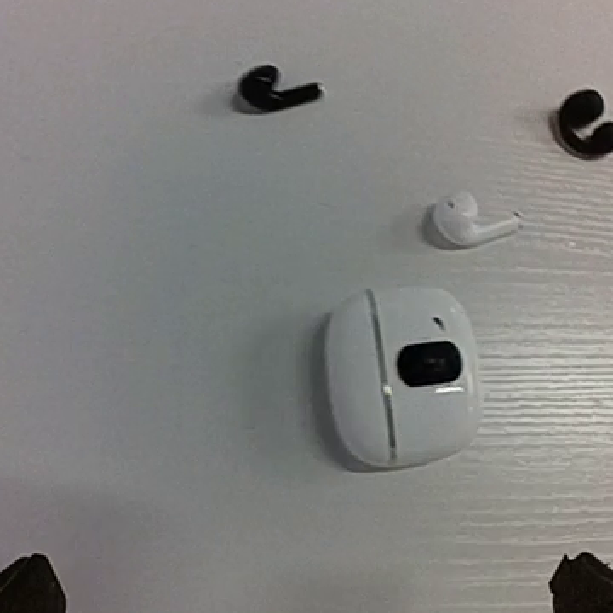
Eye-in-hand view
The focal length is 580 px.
(1) Is it untrue that the white earbud seen at 453,213 is not right of the black earbud seen at 583,106?
Solution: No.
(2) Plotting raw top-origin pixel (x, y) centers on a standard y-up chart, which point sits nearer the chart's top, the black earbud seen at 583,106 or the white earbud seen at 453,213?
Solution: The white earbud.
(3) If the white earbud seen at 453,213 stays put and the black earbud seen at 583,106 is nudged so they touch, which way is the black earbud seen at 583,106 nudged, right or left, as the camera sees it?
Solution: Left.
